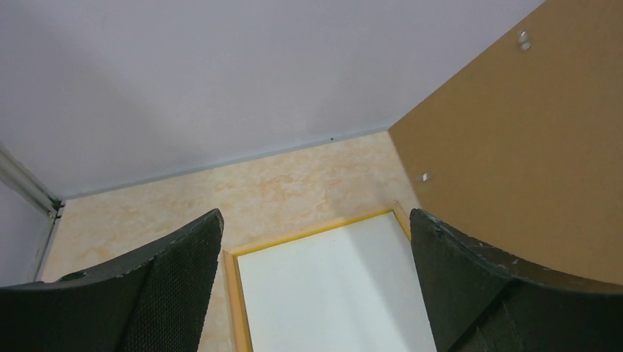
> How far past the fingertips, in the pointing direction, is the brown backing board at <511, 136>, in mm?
160 mm
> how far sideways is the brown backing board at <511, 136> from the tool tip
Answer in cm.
right 20.1 cm
